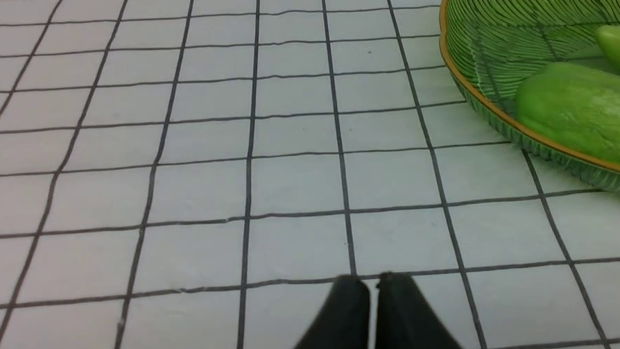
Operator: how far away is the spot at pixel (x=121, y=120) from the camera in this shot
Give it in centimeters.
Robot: 36.6 cm
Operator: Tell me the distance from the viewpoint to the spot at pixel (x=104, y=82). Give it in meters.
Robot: 0.393 m
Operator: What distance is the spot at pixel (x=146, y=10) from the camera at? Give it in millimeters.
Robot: 458 mm
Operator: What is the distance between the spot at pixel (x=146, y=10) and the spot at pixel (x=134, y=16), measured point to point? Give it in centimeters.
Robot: 1.1 cm
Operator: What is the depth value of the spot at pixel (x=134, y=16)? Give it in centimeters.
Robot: 45.2 cm
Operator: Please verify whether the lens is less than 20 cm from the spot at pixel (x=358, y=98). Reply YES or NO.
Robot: NO
